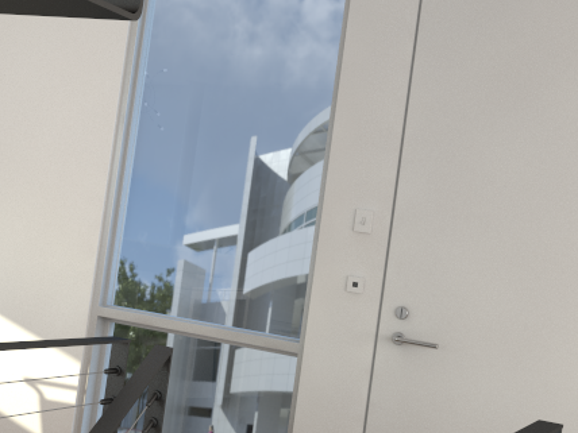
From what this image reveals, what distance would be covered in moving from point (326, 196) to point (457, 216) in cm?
42

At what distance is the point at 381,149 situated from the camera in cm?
384

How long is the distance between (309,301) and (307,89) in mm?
703

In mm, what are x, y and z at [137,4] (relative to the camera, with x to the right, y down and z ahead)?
(-107, -150, 835)

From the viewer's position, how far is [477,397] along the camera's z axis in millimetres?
3692

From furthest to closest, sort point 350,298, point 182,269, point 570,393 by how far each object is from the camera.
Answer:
point 182,269
point 350,298
point 570,393

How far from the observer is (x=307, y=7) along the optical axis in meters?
4.03

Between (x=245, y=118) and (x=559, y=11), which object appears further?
(x=245, y=118)

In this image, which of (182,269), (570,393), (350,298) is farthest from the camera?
(182,269)

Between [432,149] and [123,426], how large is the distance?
146cm

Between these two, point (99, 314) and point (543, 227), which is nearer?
point (543, 227)

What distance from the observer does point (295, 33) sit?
4.04 m

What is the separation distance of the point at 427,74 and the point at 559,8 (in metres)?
0.43

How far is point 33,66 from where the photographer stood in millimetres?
4318

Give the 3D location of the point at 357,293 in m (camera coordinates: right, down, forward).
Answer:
(0.21, 0.24, 3.84)

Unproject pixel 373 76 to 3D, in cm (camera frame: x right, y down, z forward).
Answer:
(27, -45, 387)

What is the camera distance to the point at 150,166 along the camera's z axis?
4.20 meters

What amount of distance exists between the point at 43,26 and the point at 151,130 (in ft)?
1.91

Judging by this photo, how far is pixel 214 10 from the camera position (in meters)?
4.15

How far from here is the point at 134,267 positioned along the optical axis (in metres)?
4.20

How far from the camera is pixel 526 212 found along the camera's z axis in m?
3.67

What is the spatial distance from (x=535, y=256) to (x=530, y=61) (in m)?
0.59
